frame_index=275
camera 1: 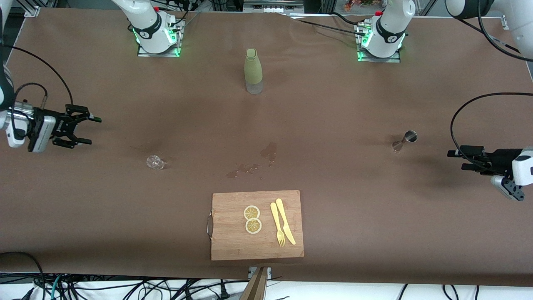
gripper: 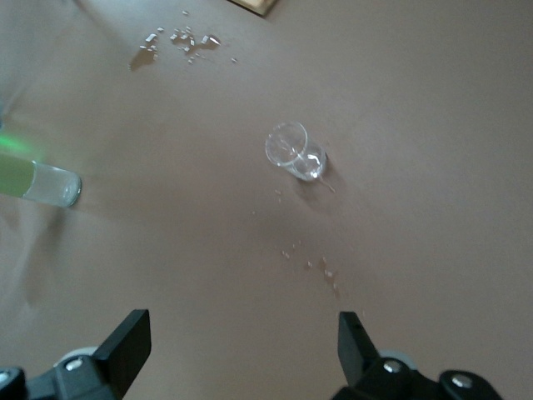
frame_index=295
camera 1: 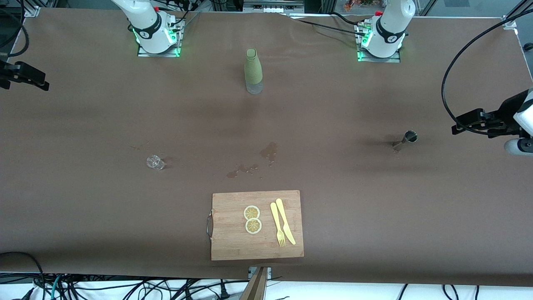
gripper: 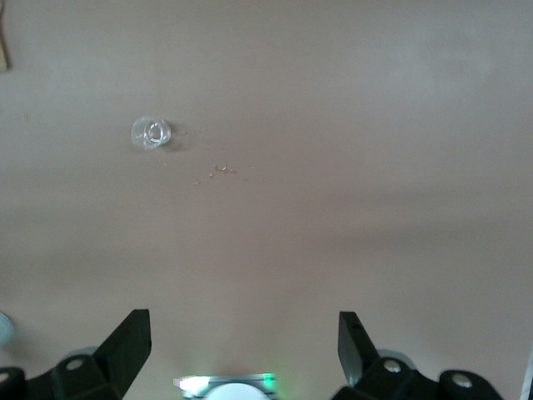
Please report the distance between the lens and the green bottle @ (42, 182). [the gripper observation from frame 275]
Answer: 57.5 centimetres.
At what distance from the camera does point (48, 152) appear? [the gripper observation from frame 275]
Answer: 73.6 centimetres.
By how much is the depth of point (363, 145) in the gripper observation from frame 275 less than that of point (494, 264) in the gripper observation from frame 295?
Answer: 30.6 centimetres.
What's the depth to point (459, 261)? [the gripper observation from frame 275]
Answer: 27.9 centimetres.
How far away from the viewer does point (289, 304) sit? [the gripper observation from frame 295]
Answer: 65.8 centimetres.
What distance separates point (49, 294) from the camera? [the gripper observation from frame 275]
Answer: 59.5 centimetres.
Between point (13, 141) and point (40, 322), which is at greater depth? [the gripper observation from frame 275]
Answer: Point (13, 141).
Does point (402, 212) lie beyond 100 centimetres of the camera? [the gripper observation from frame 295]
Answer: No.
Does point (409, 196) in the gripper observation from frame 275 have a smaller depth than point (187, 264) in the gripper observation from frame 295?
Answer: Yes.
